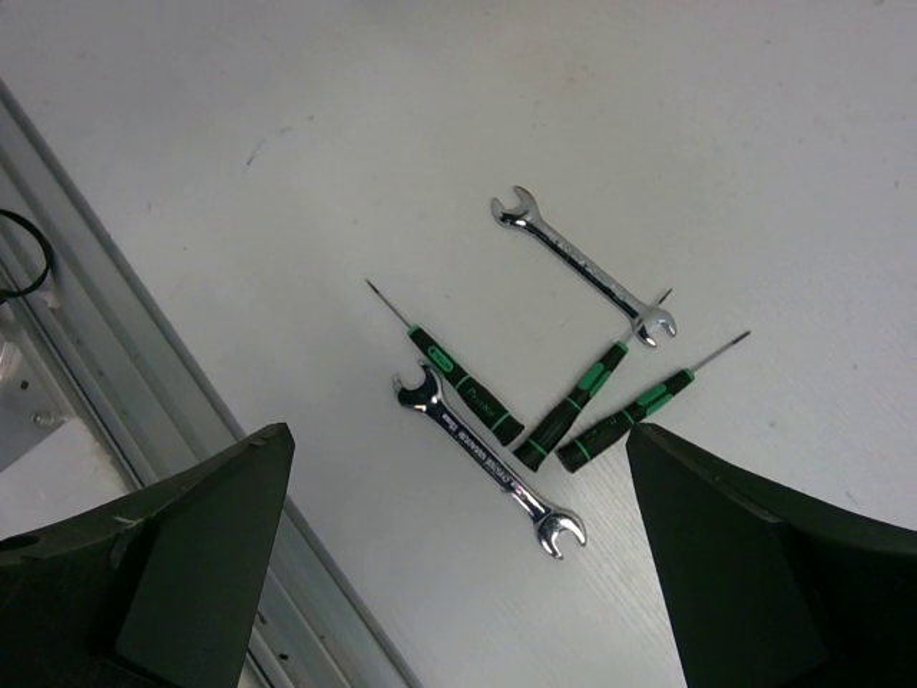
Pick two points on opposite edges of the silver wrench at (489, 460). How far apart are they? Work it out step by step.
Actual span ~ 12.7 cm
Edges: (417, 387), (561, 533)
Span in the image = sqrt((561 - 417)**2 + (533 - 387)**2) = 205 px
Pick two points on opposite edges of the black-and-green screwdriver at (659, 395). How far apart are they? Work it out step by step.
Actual span ~ 14.6 cm
Edges: (562, 463), (748, 334)
Span in the image = sqrt((748 - 562)**2 + (463 - 334)**2) = 226 px
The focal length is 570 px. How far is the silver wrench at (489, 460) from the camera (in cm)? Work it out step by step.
Distance from the camera = focal length * actual span / span in the image = 570 * 12.7 / 205 = 35.3 cm
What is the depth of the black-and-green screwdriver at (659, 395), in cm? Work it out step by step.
Distance from the camera = focal length * actual span / span in the image = 570 * 14.6 / 226 = 36.8 cm
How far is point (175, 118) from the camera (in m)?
0.425
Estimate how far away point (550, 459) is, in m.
0.353
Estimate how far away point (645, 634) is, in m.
0.329
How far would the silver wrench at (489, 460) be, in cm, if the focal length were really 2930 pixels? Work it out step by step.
Distance from the camera = focal length * actual span / span in the image = 2930 * 12.7 / 205 = 181.5 cm
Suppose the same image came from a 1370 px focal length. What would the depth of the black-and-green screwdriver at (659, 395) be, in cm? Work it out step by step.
Distance from the camera = focal length * actual span / span in the image = 1370 * 14.6 / 226 = 88.5 cm
